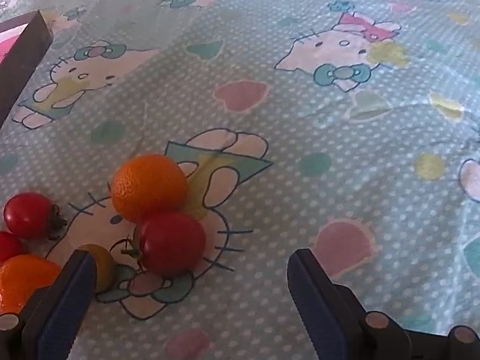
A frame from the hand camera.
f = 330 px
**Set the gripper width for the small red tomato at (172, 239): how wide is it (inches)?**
1 inch

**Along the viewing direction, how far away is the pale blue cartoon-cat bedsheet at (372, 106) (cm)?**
18 centimetres

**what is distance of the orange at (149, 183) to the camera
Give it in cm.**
15 centimetres

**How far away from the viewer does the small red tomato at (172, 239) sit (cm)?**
14 centimetres

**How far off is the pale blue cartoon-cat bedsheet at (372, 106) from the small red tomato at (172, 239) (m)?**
0.14 metres

